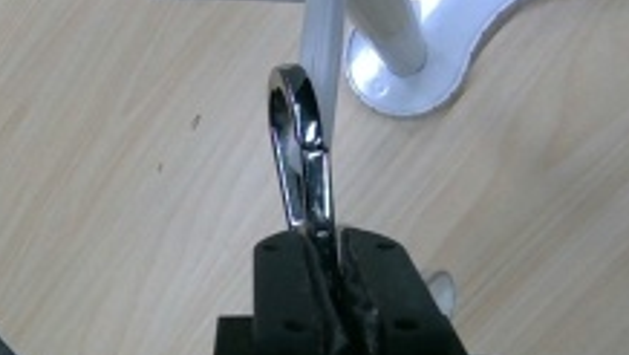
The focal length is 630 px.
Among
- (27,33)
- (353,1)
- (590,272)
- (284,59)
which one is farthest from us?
(27,33)

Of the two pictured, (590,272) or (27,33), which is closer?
(590,272)

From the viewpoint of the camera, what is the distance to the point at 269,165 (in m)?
0.336

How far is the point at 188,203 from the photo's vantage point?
1.139 ft

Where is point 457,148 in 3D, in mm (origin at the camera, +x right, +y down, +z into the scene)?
(69, -14, 314)

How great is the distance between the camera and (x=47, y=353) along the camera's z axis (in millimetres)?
370

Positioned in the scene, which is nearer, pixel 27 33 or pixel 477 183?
pixel 477 183

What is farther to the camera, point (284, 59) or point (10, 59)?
point (10, 59)

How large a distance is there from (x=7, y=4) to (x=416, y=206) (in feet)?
0.882

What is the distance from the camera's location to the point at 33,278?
0.372 m

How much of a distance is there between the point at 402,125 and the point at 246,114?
0.083 meters

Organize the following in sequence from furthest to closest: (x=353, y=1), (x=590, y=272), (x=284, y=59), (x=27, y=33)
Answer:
(x=27, y=33) → (x=284, y=59) → (x=590, y=272) → (x=353, y=1)

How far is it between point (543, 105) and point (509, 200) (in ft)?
0.154

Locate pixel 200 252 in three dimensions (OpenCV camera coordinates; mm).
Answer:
(-64, 42, 346)

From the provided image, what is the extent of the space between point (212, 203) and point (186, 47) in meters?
0.086

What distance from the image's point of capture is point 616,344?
298 mm

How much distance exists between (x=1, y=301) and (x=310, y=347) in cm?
36.4

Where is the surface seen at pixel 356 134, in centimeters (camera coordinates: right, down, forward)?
(2.1, -2.2, 32.6)

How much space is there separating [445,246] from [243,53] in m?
0.146

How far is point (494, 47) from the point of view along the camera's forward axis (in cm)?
31.0

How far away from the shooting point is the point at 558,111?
30.4 cm

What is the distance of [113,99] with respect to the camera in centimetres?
35.8

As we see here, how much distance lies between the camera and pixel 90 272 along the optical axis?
362mm
